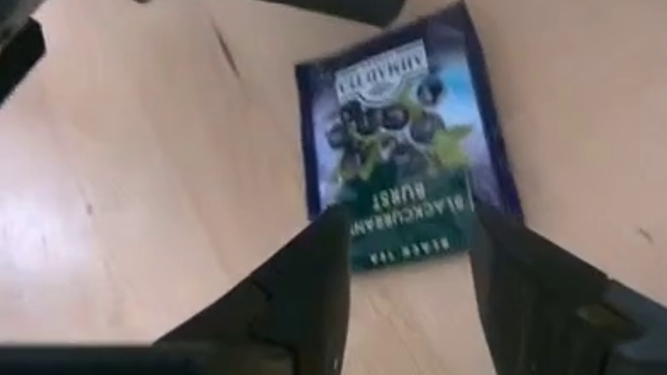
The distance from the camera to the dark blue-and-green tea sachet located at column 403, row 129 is 16.0 centimetres.
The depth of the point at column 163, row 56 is 23.2 centimetres.
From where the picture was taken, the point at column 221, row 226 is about 19.4 centimetres away.
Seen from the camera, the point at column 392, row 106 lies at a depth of 16.4 centimetres.
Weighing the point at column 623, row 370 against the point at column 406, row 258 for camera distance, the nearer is the point at column 623, row 370.
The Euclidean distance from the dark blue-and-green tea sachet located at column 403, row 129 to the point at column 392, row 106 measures 0.9 centimetres.
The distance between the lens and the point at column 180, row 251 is 20.1 centimetres.
